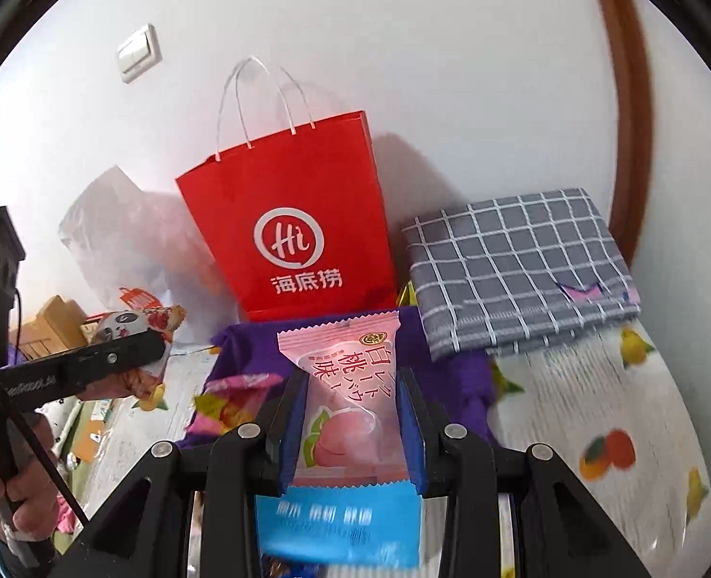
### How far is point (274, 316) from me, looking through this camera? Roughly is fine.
0.42 m

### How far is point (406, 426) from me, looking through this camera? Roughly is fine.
0.09 m

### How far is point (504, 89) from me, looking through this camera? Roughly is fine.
0.30 m

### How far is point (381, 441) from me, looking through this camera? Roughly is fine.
0.09 m

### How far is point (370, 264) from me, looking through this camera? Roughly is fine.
0.36 m

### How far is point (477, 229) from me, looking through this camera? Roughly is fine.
0.40 m

